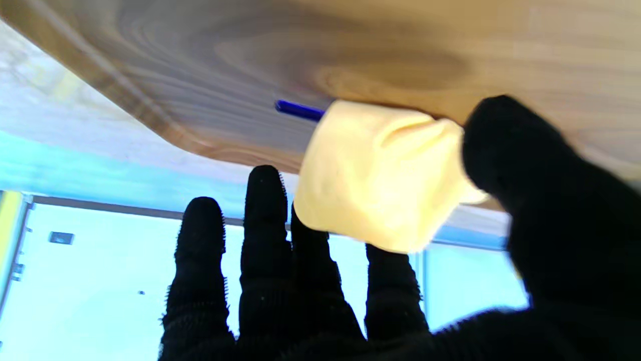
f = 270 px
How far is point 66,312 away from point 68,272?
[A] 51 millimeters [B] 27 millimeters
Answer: [A]
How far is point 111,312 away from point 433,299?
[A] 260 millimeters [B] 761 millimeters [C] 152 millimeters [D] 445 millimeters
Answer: [D]
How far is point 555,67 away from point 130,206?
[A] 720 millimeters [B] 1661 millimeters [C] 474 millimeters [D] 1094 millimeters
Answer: [C]
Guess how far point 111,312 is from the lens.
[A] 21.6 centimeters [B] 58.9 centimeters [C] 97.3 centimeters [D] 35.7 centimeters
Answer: [D]
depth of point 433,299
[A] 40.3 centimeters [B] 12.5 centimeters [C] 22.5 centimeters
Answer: [A]
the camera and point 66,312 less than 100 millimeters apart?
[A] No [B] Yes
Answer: [A]
